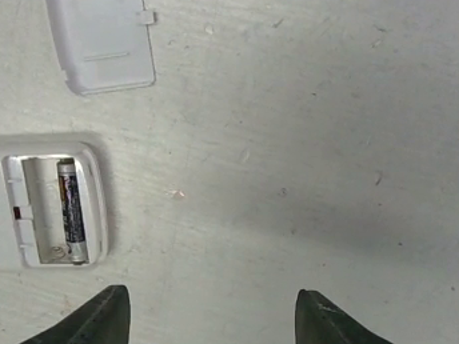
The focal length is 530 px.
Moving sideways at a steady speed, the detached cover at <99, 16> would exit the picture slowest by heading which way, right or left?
right
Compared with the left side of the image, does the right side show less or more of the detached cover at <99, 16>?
less
